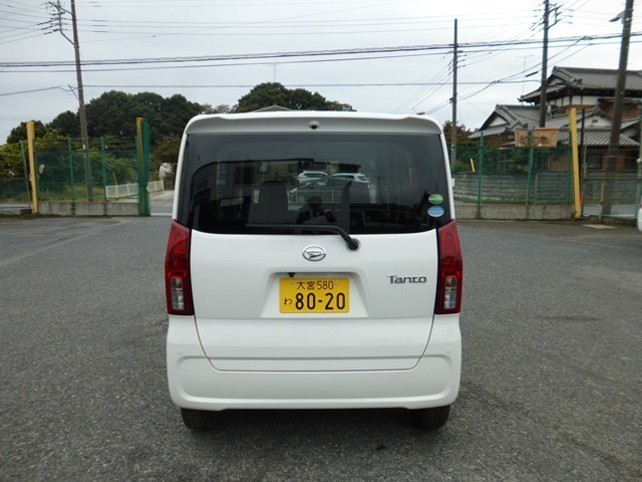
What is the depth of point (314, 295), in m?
2.103
